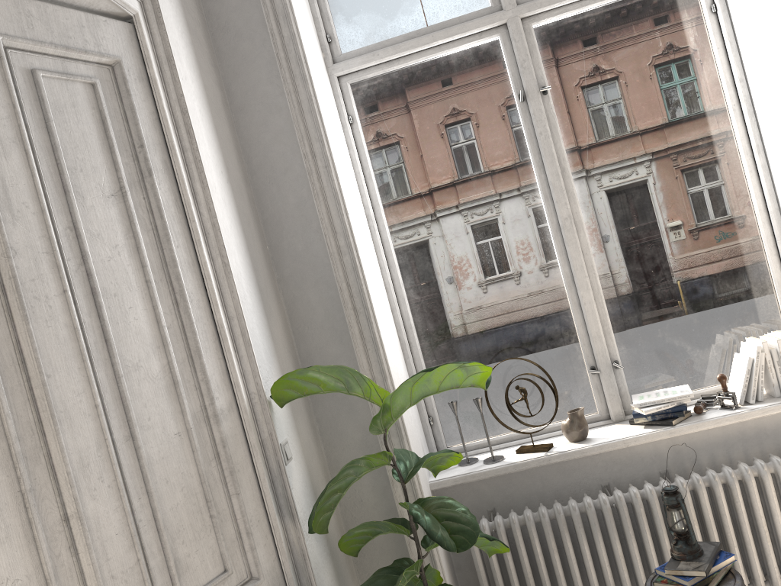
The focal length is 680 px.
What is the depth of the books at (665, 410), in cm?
295.4
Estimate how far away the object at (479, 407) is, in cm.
302.6
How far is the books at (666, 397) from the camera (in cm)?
295.9
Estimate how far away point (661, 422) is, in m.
2.950
